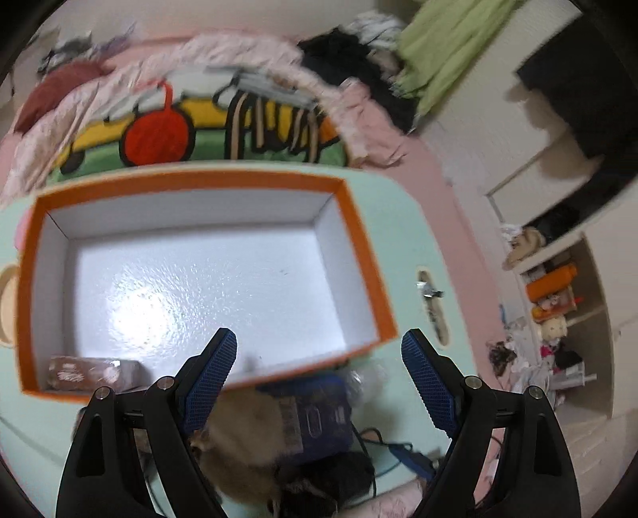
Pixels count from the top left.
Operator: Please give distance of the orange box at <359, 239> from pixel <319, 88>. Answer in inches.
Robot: 20.9in
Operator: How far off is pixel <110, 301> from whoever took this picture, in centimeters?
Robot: 13.5cm
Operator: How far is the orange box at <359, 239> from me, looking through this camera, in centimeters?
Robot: 17.5cm
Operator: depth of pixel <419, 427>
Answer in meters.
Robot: 0.200m
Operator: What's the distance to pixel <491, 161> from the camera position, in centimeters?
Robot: 68.7cm
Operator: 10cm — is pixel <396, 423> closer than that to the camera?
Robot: no
